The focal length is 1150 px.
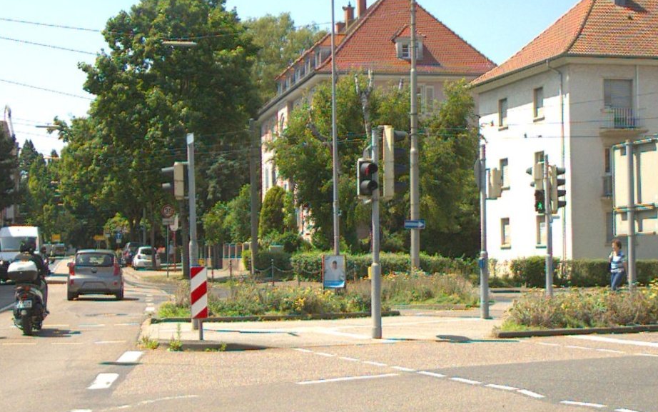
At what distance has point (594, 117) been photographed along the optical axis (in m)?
52.7

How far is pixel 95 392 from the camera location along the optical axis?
11939 mm

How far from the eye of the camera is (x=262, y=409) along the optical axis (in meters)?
10.7

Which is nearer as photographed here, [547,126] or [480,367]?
[480,367]

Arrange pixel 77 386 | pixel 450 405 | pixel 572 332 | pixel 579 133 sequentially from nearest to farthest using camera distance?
pixel 450 405, pixel 77 386, pixel 572 332, pixel 579 133

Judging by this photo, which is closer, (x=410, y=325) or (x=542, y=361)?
(x=542, y=361)

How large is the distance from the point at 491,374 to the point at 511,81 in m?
45.4

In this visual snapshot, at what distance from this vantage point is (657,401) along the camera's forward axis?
11244 mm

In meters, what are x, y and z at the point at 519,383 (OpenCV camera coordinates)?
(2.11, 1.86, 12.67)

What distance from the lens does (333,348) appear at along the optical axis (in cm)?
1723

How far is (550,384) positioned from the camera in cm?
1256

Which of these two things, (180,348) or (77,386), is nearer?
(77,386)

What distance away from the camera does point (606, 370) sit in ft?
45.5

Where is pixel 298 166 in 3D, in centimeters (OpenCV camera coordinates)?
(-142, -176, 5431)

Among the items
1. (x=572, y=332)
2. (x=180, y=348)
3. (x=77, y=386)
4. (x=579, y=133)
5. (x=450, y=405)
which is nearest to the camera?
(x=450, y=405)

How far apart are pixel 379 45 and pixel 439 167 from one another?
2243cm

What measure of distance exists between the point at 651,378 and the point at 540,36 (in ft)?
159

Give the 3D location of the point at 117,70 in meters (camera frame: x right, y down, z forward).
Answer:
(-9.60, -5.86, 52.38)

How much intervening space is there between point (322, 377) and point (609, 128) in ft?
135

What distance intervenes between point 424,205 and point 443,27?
2548 cm

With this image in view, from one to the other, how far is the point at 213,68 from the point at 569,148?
645 inches

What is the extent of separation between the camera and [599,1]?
5726cm

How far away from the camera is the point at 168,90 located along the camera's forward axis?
52.5 metres
